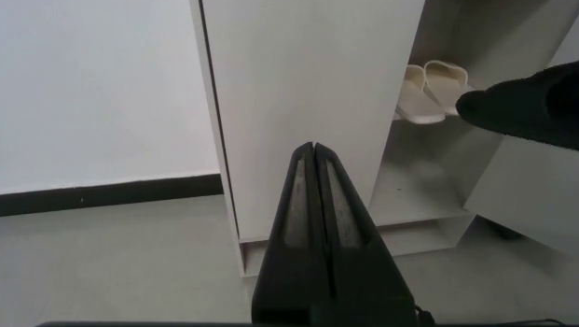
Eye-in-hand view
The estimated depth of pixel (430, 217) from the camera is 25.2 inches.
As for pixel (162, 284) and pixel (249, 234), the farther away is pixel (162, 284).
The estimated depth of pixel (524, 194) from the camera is 21.8 inches.
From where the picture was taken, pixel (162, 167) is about 29.9 inches away.
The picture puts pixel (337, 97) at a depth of 15.5 inches.
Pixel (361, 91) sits 15.6 inches from the camera.
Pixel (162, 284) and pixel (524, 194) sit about 29.4 inches from each other.
